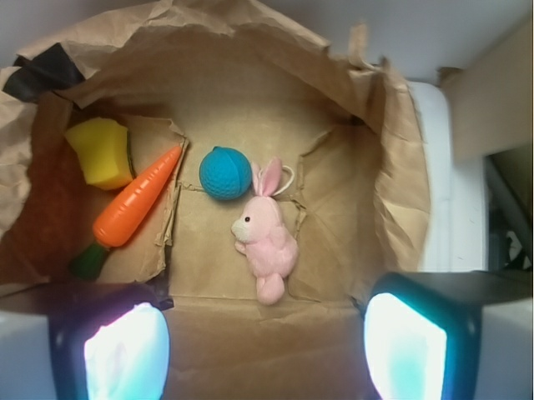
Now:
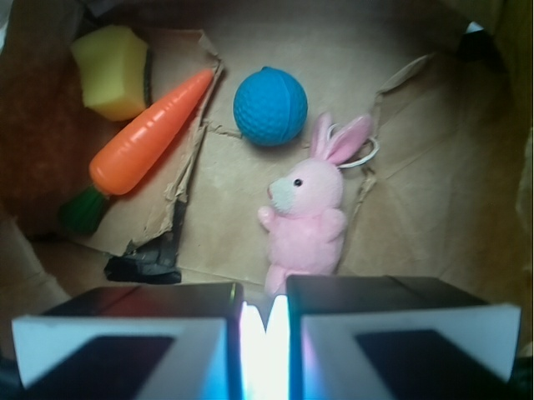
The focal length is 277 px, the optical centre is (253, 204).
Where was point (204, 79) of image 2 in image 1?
[176, 153]
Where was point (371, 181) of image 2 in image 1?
[303, 214]
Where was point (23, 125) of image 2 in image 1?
[31, 200]
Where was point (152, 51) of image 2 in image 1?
[130, 131]
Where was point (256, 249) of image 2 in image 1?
[228, 273]
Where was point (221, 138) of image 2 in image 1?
[192, 194]
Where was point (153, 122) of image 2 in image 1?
[141, 190]
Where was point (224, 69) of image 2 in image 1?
[189, 143]
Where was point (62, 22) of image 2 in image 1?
[57, 116]
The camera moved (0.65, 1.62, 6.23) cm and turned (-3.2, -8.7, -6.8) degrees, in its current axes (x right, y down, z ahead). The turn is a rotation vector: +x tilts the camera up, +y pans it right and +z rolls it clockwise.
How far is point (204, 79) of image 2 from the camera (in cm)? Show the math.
Match in image 1: (176, 153)
Lens distortion: small
With the camera's turn undone = (176, 153) rotated by (3.2, 8.7, 6.8) degrees = (226, 132)
Parallax in y = 132 - 79 = 53 px
Pixels from centre = 132 - 204 = -72 px
Depth = (focal length * move down - pixels from centre * move ahead) / parallax = (277 * 1.62 - (-72) * 6.23) / 53 = (448.74 - (-448.56)) / 53 = 897.3 / 53 = 16.9 cm
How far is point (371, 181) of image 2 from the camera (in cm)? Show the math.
Match in image 1: (303, 214)
Lens distortion: small
With the camera's turn undone = (303, 214) rotated by (3.2, 8.7, 6.8) degrees = (347, 207)
Parallax in y = 207 - 181 = 26 px
Pixels from centre = 207 - 204 = 3 px
Depth = (focal length * move down - pixels from centre * move ahead) / parallax = (277 * 1.62 - 3 * 6.23) / 26 = (448.74 - 18.69) / 26 = 430.05 / 26 = 16.5 cm
